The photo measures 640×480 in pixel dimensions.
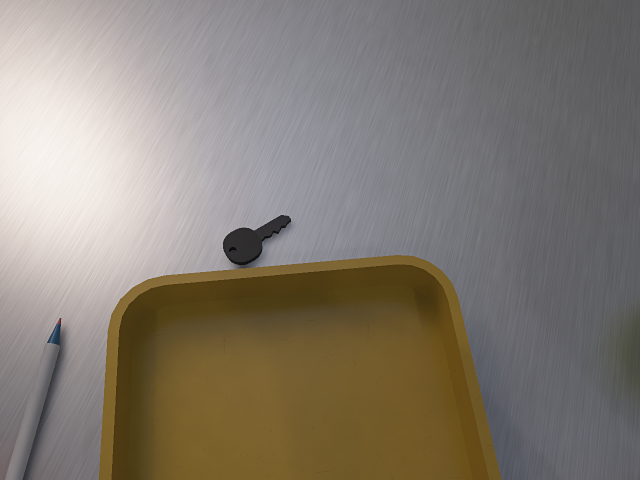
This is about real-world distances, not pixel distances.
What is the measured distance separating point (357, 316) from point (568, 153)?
0.561 feet

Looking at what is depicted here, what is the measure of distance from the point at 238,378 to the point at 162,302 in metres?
0.06

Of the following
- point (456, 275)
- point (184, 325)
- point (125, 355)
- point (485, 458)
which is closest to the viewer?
point (485, 458)

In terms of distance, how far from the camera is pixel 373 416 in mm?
281

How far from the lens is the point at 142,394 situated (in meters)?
0.28

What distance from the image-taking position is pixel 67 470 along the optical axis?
0.27m

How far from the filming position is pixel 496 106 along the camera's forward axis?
0.38 meters

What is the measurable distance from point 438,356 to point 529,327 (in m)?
0.05

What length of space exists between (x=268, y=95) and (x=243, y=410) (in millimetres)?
198

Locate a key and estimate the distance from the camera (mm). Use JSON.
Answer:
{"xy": [251, 240], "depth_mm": 323}

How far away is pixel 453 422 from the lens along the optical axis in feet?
0.92

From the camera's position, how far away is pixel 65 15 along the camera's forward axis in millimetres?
407

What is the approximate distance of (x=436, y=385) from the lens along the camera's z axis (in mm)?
289

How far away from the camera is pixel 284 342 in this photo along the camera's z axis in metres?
0.30

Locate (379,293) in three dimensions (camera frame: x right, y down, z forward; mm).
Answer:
(31, 28, 311)

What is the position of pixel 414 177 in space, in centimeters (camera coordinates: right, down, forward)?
(5.6, -3.7, 35.1)

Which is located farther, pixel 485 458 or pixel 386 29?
pixel 386 29

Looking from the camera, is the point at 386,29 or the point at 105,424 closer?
the point at 105,424
